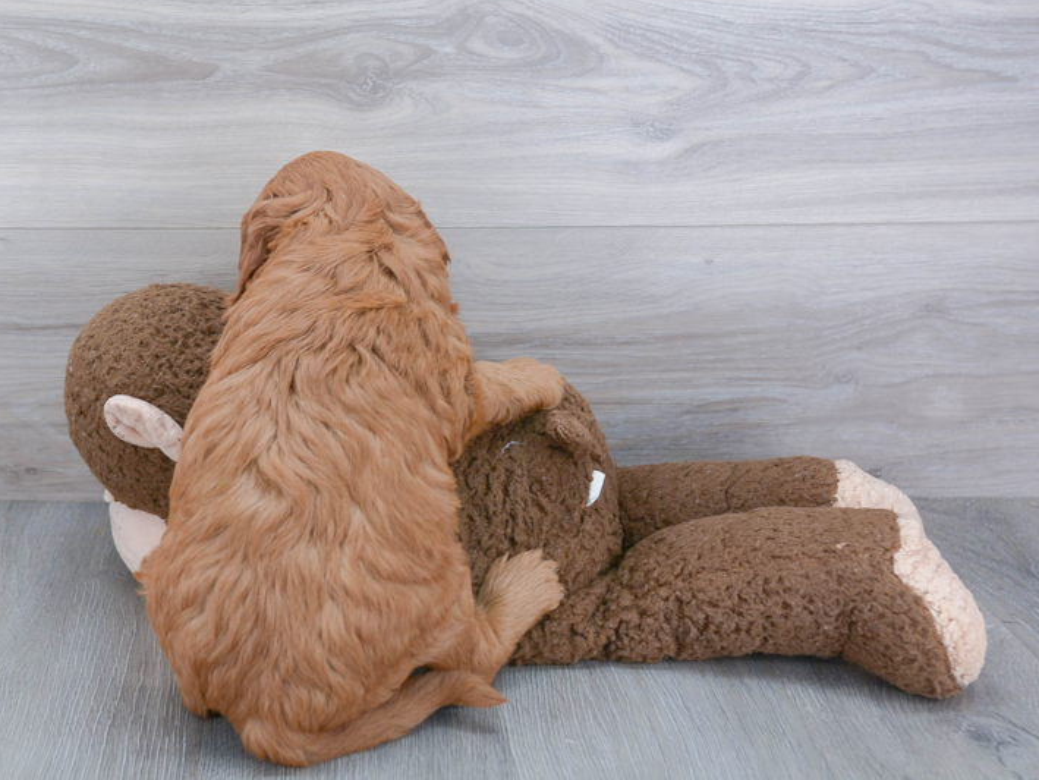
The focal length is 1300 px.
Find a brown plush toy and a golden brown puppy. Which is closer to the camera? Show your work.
Brown plush toy: at (585, 518), depth ≈ 75.0 cm
Golden brown puppy: at (337, 483), depth ≈ 63.1 cm
Comparison: 63.1 < 75.0
Closer: golden brown puppy
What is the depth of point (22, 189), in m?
0.859
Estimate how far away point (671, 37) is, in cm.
83.4
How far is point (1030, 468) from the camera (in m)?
0.923
